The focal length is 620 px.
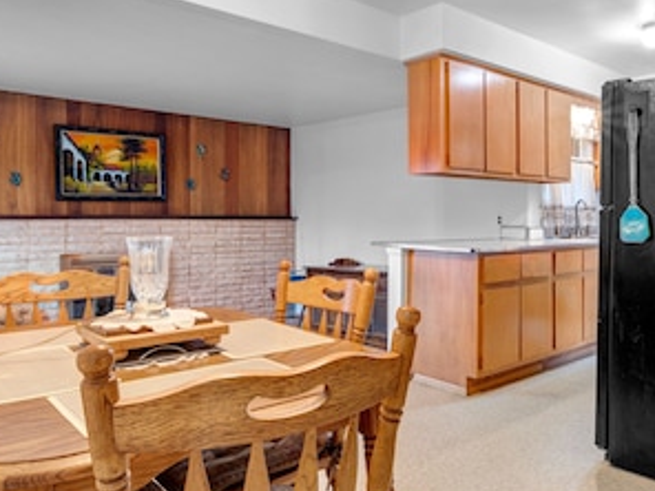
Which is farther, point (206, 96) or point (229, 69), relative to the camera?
point (206, 96)

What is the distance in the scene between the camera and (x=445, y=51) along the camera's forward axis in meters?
3.56

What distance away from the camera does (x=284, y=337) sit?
1.87 meters

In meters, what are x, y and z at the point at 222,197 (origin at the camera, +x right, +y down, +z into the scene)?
(-1.02, -0.50, 6.55)

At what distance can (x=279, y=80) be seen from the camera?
4.65 metres

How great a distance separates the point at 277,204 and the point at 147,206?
1396mm

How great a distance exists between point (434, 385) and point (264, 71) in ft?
7.92

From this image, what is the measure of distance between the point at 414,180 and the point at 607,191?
293 centimetres

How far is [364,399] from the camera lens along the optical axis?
97 centimetres

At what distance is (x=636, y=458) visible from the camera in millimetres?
2398

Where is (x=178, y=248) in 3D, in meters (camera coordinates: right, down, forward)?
(-1.35, 0.02, 6.15)

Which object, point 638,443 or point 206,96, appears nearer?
point 638,443

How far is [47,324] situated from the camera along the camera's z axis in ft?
7.05

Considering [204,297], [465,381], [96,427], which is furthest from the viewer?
[204,297]

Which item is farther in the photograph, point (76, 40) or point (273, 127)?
point (273, 127)

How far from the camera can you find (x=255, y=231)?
6739mm

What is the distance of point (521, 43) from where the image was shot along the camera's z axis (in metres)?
4.01

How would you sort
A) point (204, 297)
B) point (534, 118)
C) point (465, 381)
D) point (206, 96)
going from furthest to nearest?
point (204, 297)
point (206, 96)
point (534, 118)
point (465, 381)

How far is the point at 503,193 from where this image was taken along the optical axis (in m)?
5.08

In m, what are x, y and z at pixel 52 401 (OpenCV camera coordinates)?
(-0.52, 0.30, 1.33)

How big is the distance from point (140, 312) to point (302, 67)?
2742 mm

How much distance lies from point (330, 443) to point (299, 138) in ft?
18.2

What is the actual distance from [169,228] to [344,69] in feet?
9.05
